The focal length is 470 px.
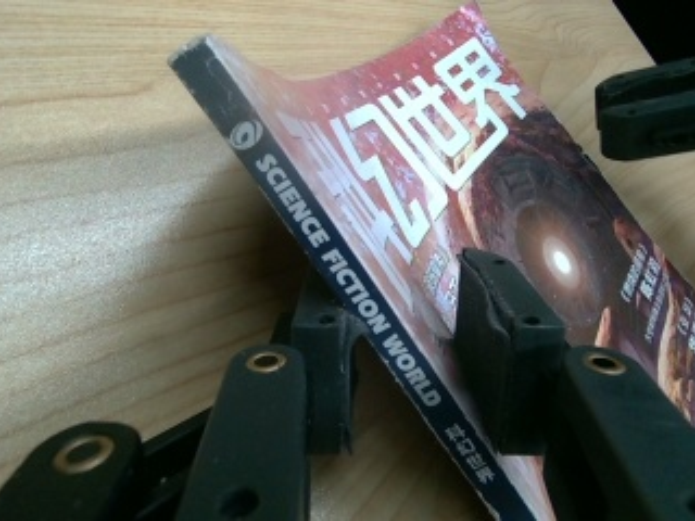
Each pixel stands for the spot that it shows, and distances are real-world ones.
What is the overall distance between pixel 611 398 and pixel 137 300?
8.8cm

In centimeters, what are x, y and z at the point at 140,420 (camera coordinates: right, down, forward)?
(-3.9, 3.0, 9.0)

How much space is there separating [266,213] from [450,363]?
0.205ft

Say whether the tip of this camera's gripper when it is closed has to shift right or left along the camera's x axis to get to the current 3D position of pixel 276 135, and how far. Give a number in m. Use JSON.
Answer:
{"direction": "left", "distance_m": 0.024}

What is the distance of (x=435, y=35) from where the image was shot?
197 millimetres

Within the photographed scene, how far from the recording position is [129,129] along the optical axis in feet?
0.373

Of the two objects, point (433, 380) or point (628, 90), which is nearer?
point (433, 380)

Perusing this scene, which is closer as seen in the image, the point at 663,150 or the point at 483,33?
the point at 663,150

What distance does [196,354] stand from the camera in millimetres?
101

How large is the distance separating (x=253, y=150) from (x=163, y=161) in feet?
0.166

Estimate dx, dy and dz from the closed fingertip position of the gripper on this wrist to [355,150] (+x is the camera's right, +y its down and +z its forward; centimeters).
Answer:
(-1.1, -3.4, 0.1)

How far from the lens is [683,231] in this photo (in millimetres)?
285

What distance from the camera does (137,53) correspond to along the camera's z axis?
0.124 metres

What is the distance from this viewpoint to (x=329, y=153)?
96 mm

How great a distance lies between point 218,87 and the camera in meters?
0.072

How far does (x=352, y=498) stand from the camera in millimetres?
106

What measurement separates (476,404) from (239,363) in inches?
1.77

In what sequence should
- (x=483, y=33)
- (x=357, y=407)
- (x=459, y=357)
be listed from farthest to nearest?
(x=483, y=33), (x=357, y=407), (x=459, y=357)

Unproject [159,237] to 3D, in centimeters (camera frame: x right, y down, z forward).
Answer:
(-4.2, -0.5, 10.7)

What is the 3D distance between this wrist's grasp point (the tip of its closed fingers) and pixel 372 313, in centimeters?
3.4

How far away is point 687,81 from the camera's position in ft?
0.648

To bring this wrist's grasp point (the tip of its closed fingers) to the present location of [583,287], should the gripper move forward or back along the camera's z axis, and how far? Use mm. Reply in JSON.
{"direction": "forward", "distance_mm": 62}

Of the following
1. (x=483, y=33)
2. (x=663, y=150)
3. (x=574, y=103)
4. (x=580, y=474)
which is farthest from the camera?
(x=574, y=103)

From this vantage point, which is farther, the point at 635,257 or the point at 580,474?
the point at 635,257

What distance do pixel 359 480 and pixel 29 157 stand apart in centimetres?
10.0

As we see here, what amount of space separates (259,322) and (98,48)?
79 millimetres

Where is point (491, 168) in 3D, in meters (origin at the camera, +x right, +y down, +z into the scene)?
(0.055, -0.035, 0.178)
